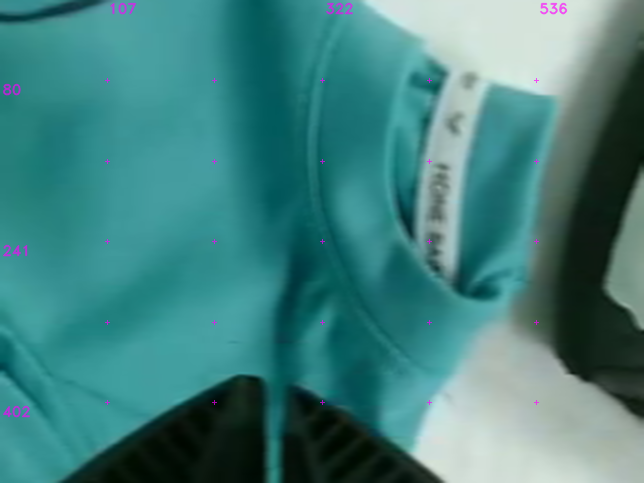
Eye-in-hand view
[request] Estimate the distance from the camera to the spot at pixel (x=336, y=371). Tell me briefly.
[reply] Roughly 22.5 centimetres.
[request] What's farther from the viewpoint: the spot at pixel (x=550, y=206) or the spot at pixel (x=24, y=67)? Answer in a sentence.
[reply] The spot at pixel (x=550, y=206) is the farther one.
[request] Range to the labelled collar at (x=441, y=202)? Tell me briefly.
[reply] Estimated at 23.2 centimetres.
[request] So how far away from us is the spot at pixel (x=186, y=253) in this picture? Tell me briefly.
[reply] About 22.0 centimetres.
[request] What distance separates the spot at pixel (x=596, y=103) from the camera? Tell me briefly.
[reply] 26.0 centimetres or so.
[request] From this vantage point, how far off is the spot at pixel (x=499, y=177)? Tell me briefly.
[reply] About 23.5 centimetres from the camera.
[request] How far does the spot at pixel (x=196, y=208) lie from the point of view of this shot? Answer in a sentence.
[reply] It's 22.2 centimetres away.
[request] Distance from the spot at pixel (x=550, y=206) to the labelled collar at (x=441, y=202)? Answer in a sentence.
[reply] The distance is about 3.8 centimetres.
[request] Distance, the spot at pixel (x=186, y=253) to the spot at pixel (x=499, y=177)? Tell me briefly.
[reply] Somewhere around 8.5 centimetres.
